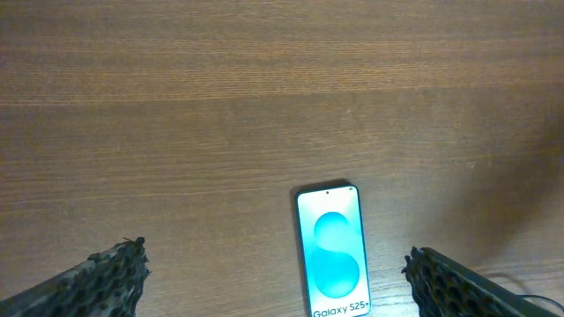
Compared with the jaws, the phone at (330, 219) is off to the right.
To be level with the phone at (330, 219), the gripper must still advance 0.194 metres.
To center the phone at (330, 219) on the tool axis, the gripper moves 0.055 metres to the right and 0.135 metres down.
